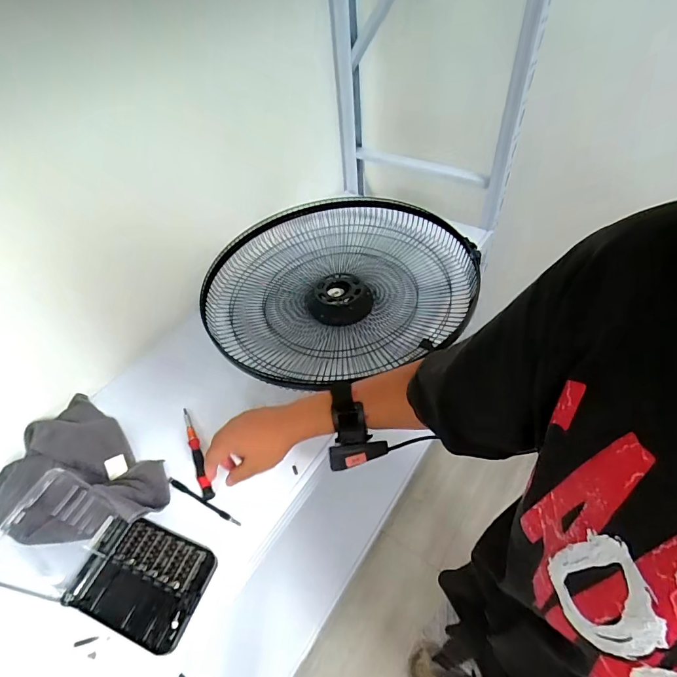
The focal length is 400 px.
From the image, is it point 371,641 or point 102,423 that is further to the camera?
point 371,641

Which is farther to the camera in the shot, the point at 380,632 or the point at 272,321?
the point at 380,632

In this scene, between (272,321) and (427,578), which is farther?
(427,578)

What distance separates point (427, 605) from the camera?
4.255 feet

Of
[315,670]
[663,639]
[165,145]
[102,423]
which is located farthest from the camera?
[315,670]

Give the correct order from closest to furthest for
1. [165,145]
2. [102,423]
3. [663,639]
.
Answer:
[663,639] < [102,423] < [165,145]

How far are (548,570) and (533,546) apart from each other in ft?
0.113

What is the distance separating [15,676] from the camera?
448 mm

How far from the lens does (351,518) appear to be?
1.317m

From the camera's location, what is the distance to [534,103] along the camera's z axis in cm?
79.5

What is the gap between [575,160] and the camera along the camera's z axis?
972 mm

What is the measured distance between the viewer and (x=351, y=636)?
1.238 metres

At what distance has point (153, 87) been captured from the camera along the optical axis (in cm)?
82.7

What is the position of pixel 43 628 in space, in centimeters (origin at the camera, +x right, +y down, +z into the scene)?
(-34.9, 34.3, 47.7)

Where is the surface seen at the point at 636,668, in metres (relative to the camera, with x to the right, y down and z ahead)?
(0.145, 0.160, 0.196)

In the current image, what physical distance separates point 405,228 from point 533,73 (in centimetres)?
36.0

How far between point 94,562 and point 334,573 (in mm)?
951

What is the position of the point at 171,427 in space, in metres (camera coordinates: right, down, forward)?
(-0.300, 0.160, 0.723)

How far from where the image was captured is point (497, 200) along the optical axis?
2.915 ft

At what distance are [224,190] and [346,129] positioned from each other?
43.6cm

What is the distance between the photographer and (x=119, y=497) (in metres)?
0.486

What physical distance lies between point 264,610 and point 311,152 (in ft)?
4.200

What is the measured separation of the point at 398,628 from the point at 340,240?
120.5cm
